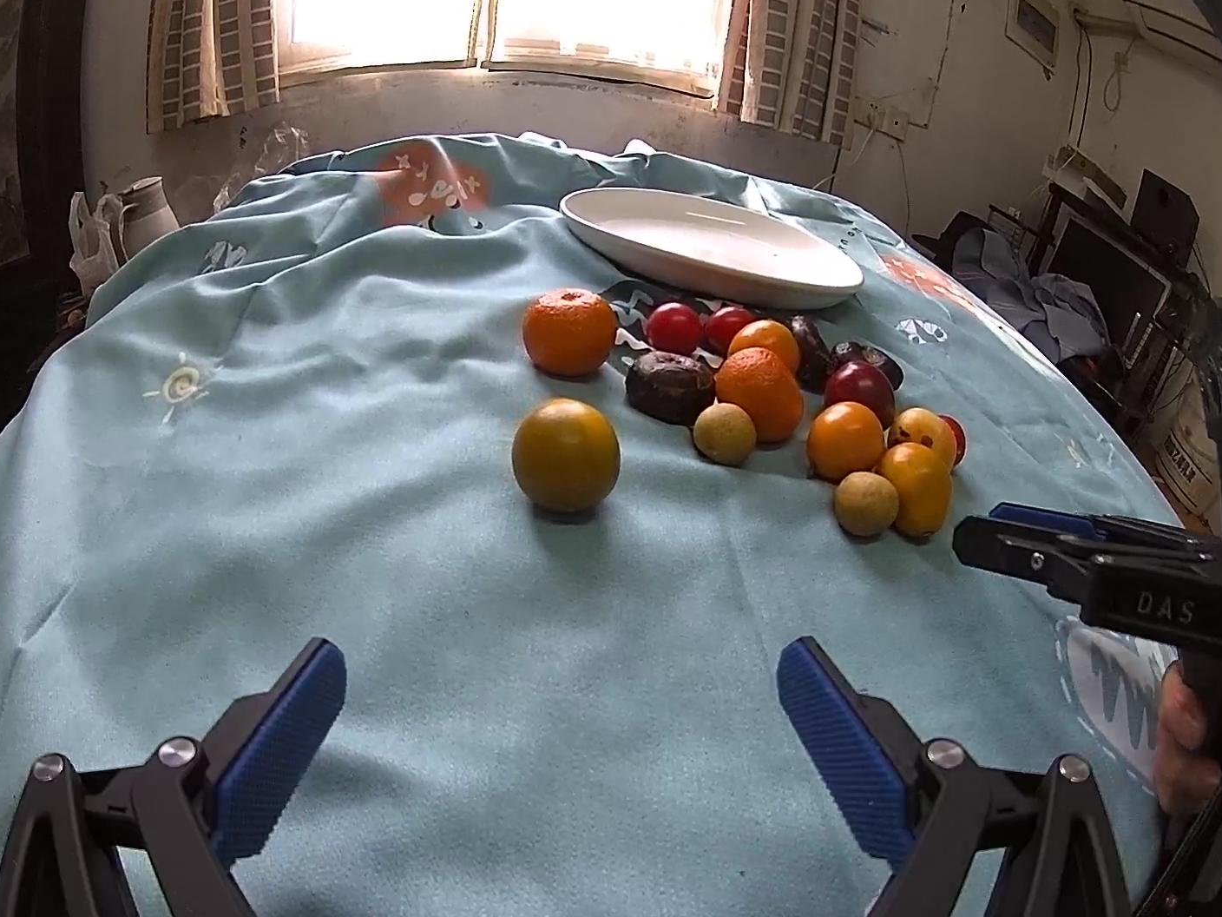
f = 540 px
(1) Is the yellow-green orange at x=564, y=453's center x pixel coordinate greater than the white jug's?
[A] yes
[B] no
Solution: [A] yes
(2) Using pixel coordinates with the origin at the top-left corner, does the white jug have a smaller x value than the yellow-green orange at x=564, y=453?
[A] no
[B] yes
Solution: [B] yes
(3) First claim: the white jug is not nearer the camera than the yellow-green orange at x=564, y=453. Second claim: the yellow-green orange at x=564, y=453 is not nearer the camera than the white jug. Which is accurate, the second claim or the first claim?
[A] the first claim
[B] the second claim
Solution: [A] the first claim
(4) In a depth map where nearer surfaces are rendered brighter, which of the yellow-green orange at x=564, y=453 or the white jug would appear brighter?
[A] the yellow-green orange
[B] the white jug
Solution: [A] the yellow-green orange
